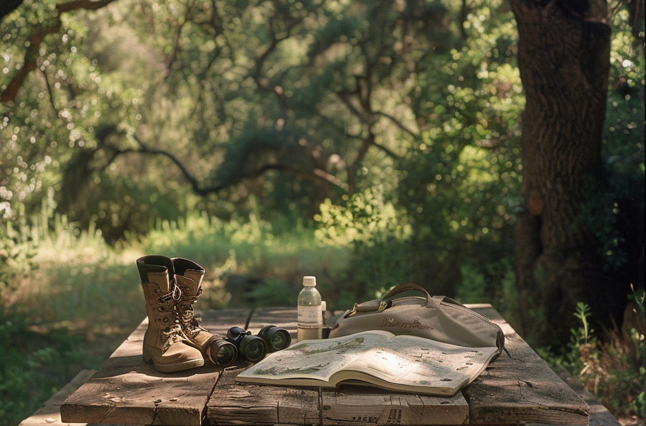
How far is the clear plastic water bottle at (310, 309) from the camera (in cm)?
265.6
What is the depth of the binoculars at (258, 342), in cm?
251.4
